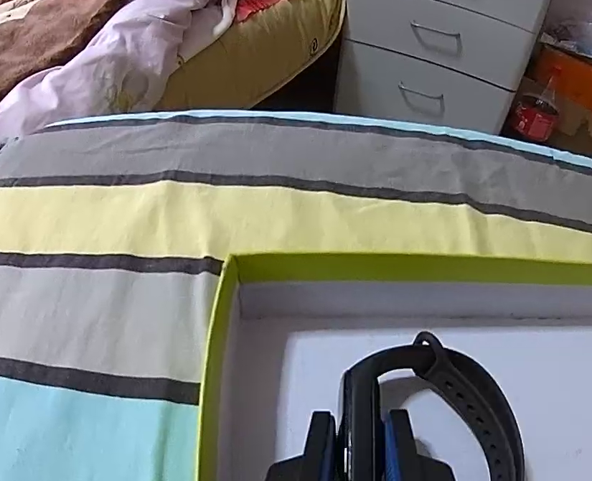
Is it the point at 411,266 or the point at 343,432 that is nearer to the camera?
the point at 343,432

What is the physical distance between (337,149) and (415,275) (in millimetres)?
104

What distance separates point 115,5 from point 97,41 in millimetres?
98

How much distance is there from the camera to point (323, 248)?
0.586 feet

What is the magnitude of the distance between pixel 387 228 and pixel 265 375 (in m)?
0.086

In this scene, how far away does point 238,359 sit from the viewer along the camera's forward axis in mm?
139

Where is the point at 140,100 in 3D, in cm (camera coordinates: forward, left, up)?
(47.4, 18.2, 16.5)

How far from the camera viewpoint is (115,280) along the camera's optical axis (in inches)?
6.51

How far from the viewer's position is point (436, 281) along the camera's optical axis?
140 mm

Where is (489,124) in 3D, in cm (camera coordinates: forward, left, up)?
(86.9, -40.6, 26.4)

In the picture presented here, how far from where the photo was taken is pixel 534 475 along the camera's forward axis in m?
0.113

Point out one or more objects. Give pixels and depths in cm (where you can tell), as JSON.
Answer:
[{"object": "brown blanket", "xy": [5, 31]}, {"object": "black wristband", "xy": [456, 389], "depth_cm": 12.7}, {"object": "grey three-drawer cabinet", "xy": [435, 31], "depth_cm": 78.5}, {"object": "striped cloth", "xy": [77, 319], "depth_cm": 15.3}]

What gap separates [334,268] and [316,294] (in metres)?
0.012

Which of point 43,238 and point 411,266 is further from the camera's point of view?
point 43,238

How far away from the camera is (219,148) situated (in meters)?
0.221

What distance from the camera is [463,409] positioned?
0.411 ft

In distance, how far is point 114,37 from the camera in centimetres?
44.4

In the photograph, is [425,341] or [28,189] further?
[28,189]
